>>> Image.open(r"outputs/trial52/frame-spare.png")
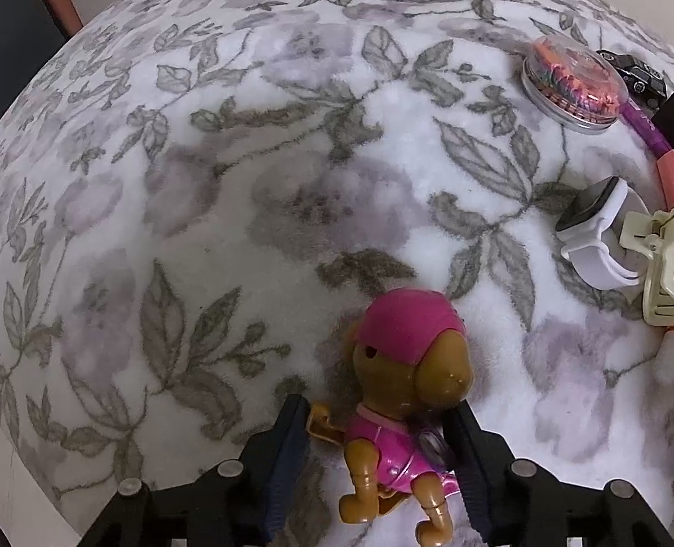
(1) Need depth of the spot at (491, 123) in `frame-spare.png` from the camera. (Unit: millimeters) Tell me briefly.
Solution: Approximately 163 mm.
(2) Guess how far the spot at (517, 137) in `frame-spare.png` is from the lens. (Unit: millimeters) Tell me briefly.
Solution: Approximately 160 mm.
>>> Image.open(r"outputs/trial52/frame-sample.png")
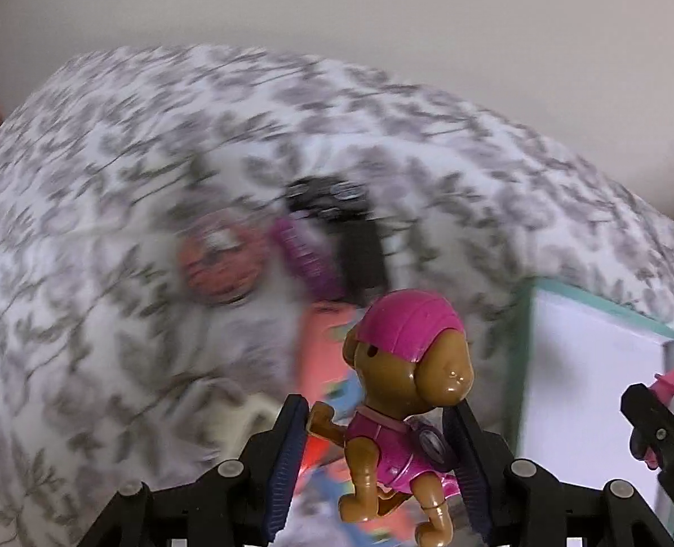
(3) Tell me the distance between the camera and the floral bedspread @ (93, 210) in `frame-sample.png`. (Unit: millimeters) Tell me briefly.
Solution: Around 284 mm.
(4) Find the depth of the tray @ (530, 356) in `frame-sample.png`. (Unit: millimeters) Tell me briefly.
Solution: Close to 211 mm.
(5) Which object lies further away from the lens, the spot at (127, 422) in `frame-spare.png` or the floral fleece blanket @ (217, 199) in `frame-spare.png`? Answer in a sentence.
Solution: The floral fleece blanket @ (217, 199) in `frame-spare.png` is the farther one.
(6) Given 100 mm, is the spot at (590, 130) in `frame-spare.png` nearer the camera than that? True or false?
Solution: false
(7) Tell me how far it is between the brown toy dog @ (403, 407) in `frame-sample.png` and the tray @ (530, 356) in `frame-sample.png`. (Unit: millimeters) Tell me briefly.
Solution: Approximately 167 mm.
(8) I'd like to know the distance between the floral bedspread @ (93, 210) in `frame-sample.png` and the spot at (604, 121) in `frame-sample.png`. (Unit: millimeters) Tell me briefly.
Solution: ~608 mm
